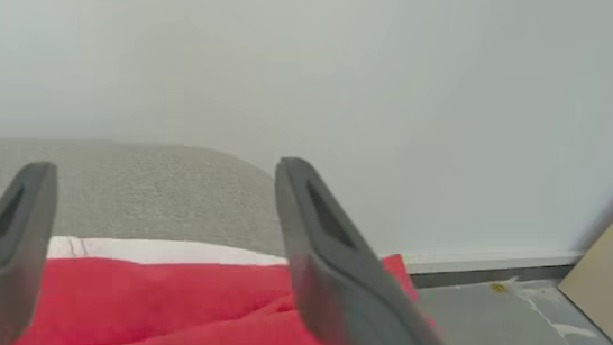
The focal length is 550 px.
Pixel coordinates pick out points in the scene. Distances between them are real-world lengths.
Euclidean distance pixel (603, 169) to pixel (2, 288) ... 108.4 cm.
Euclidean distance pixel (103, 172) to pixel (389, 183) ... 50.3 cm.
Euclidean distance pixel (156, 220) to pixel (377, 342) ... 26.6 cm.
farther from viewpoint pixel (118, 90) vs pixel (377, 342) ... Pixel (118, 90).
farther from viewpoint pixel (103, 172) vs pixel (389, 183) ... Pixel (389, 183).
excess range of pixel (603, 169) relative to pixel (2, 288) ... 94.9 cm.
